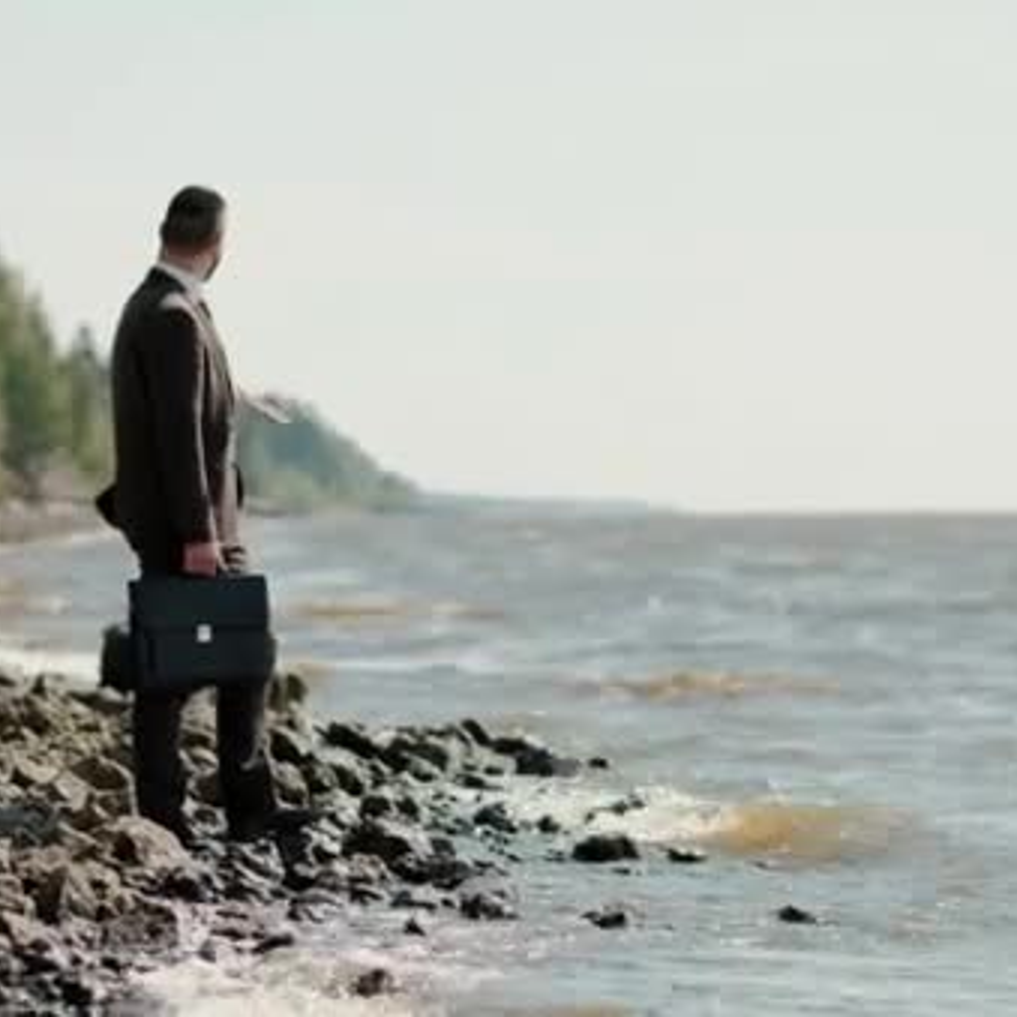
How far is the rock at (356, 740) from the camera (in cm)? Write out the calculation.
Opposite edges: (324, 728), (383, 752)
True size ≈ 38.9 cm
Size in pixels = √((383 - 324)² + (752 - 728)²) = 64 px
Focal length ≈ 2570 px
Depth = focal length × true size / size in pixels = 2570 × 38.9 / 64 = 1562.1 cm
